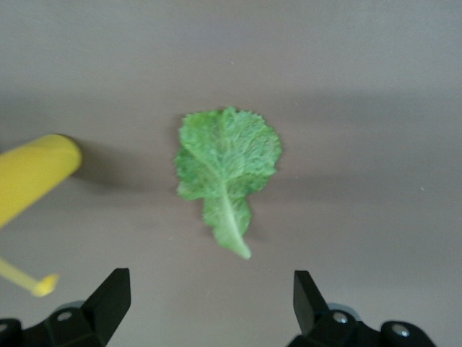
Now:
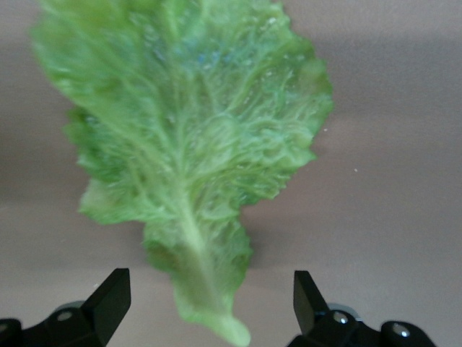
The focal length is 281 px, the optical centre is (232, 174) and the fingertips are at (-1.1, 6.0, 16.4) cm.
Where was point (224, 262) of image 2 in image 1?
[238, 218]
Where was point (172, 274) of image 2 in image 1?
[216, 222]
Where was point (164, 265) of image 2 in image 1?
[212, 219]
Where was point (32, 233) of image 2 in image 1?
[146, 208]
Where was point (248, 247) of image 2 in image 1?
[249, 213]
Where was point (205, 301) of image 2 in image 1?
[230, 235]
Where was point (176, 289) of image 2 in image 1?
[217, 230]
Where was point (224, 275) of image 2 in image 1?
[239, 224]
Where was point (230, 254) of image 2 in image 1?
[241, 215]
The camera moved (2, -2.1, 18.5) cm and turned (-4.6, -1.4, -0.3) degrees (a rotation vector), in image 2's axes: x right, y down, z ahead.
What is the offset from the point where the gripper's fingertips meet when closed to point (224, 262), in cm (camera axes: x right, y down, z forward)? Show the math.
Same point in image 1: (238, 218)
Lens distortion: small
Without the rotation = (238, 218) rotated by (4.6, 1.4, 0.3) degrees = (245, 195)
Parallax in y = 195 - 262 = -67 px
Pixels from centre = 195 - 174 = 21 px
Depth = (focal length * move down - pixels from centre * move ahead) / parallax = (281 * (-2.1) - 21 * 18.5) / (-67) = (-590.1 - 388.5) / (-67) = -978.6 / (-67) = 14.6 cm
Right of the camera = (x - centre x) * depth / focal length = (224 - 232) * 14.6 / 281 = -0.4 cm
Down from the camera = (y - centre y) * depth / focal length = (262 - 174) * 14.6 / 281 = 4.6 cm
Offset = (right, down, depth) - fingertips = (-0.4, 4.6, 14.6) - (-1.1, 6.0, 16.4) = (0.7, -1.4, -1.8) cm
Between the fingers? maybe
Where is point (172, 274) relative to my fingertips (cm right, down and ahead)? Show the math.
Same point in image 1: (216, 222)
Lens distortion: small
Without the rotation = (216, 222) rotated by (4.6, 1.4, 0.3) degrees = (223, 199)
Parallax in y = 199 - 274 = -75 px
Pixels from centre = 199 - 174 = 25 px
Depth = (focal length * move down - pixels from centre * move ahead) / parallax = (281 * (-2.1) - 25 * 18.5) / (-75) = (-590.1 - 462.5) / (-75) = -1052.6 / (-75) = 14.0 cm
Right of the camera = (x - centre x) * depth / focal length = (172 - 232) * 14.0 / 281 = -3.0 cm
Down from the camera = (y - centre y) * depth / focal length = (274 - 174) * 14.0 / 281 = 5.0 cm
Offset = (right, down, depth) - fingertips = (-3.0, 5.0, 14.0) - (-1.1, 6.0, 16.4) = (-1.9, -1.0, -2.4) cm
Between the fingers? maybe
